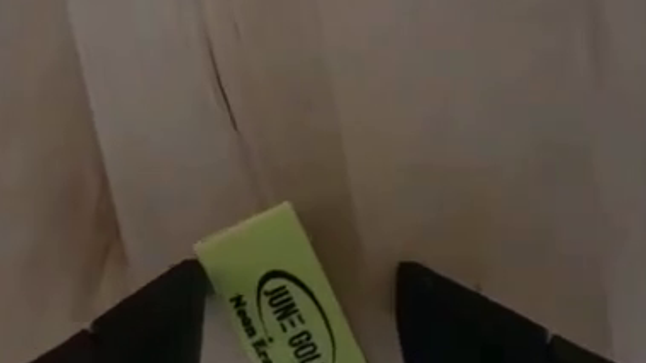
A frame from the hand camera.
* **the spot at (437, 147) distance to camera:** 10.9 centimeters.
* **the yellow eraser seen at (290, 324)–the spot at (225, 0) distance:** 6.2 centimeters.
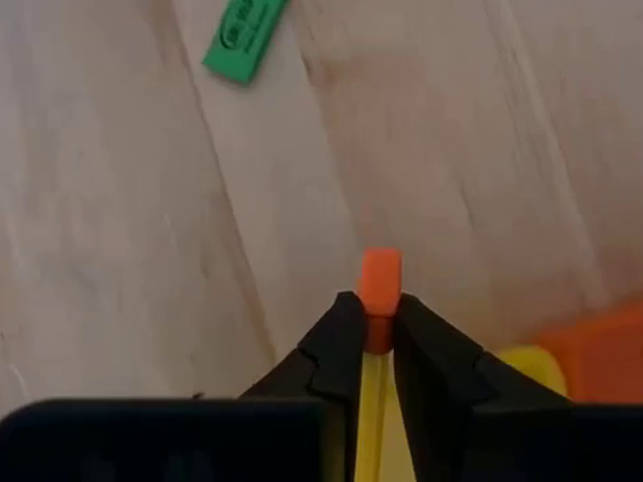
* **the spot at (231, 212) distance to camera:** 18.6 centimeters.
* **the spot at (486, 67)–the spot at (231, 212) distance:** 12.8 centimeters.
